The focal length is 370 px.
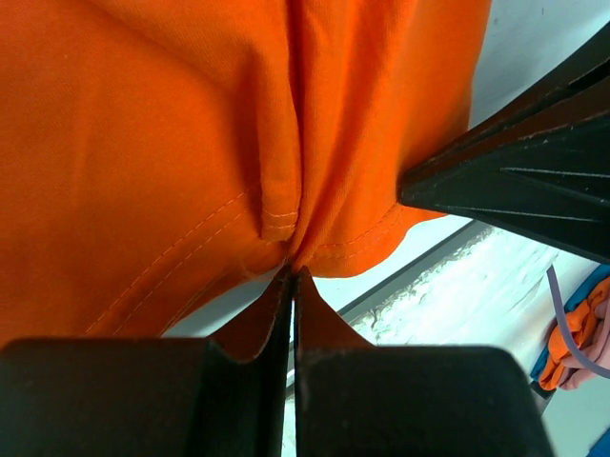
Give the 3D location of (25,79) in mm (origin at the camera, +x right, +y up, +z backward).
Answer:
(-56, 30, -72)

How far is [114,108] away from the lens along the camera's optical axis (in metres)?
0.08

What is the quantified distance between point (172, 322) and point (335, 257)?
0.06 m

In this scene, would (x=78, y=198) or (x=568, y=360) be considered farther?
(x=568, y=360)

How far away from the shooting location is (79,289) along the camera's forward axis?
9.9 centimetres

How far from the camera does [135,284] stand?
0.11 m

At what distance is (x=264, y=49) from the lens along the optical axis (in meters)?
0.09

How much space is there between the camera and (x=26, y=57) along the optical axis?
0.07 m

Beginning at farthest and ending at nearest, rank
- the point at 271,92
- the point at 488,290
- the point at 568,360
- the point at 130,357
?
1. the point at 568,360
2. the point at 488,290
3. the point at 271,92
4. the point at 130,357

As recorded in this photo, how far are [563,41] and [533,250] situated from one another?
0.16 meters

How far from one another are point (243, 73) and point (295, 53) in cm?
1.7

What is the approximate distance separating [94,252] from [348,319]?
0.424ft

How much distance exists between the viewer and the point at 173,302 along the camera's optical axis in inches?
4.49

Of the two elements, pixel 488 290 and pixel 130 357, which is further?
pixel 488 290

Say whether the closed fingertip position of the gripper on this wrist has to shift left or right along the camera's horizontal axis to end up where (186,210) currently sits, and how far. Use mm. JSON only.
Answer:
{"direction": "left", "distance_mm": 27}

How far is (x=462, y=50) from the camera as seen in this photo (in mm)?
131

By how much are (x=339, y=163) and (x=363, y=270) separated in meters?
0.05

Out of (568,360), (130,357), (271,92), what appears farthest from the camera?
(568,360)

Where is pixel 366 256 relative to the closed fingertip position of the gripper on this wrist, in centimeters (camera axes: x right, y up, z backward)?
(3.1, 1.4, -0.2)

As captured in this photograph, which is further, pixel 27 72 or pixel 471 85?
pixel 471 85

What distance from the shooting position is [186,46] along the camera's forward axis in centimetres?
8.1

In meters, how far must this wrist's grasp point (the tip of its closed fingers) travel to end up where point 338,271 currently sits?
0.02

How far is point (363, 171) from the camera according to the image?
127 millimetres

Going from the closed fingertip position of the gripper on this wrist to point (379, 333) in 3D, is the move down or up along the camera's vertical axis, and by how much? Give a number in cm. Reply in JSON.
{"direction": "down", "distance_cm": 3.3}

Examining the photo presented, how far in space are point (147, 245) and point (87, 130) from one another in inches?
1.33

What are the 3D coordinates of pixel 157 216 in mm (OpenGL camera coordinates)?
(-42, 4, -101)

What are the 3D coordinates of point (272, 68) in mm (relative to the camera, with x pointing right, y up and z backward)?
(-10, 40, -91)
